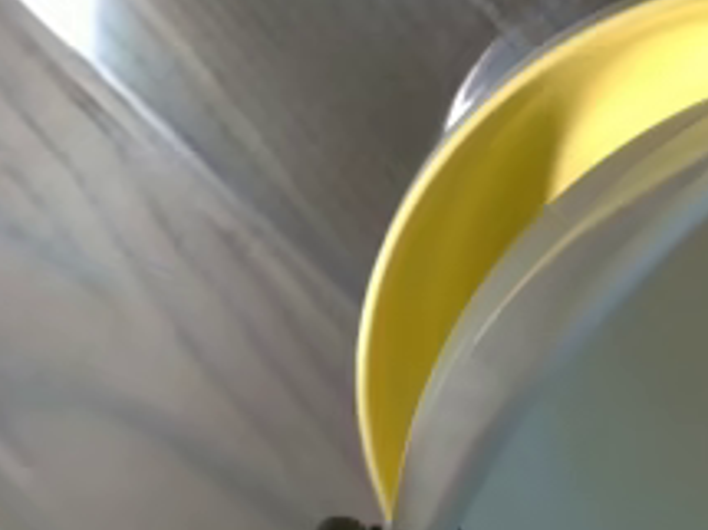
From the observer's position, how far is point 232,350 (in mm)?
222

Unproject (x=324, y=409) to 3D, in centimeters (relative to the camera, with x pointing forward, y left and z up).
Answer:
(22.3, 0.6, -3.0)

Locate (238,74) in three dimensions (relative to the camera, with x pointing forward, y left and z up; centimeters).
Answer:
(20.1, 2.2, 3.6)

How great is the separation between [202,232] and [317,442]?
5.1 cm

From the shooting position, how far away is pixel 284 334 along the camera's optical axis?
0.219m

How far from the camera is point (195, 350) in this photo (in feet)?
0.735

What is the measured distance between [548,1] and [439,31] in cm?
2.0

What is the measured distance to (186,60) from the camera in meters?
0.202

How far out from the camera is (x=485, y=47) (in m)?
0.190

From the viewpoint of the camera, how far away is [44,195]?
218 mm

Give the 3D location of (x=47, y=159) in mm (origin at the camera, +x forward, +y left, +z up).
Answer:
(215, 61, 21)

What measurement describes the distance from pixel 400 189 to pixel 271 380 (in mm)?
50

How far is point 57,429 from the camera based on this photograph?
0.238 m

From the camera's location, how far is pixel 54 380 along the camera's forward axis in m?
0.234

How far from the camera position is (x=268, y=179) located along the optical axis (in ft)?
0.680
